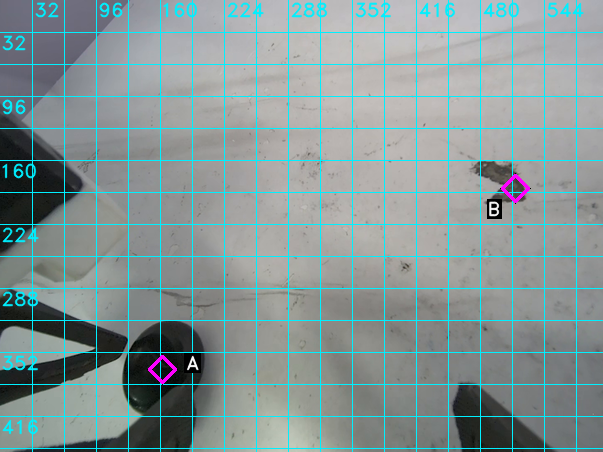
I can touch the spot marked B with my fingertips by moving 110 mm right, 43 mm up and 94 mm forward.
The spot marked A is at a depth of 158 mm.
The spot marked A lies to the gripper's left.
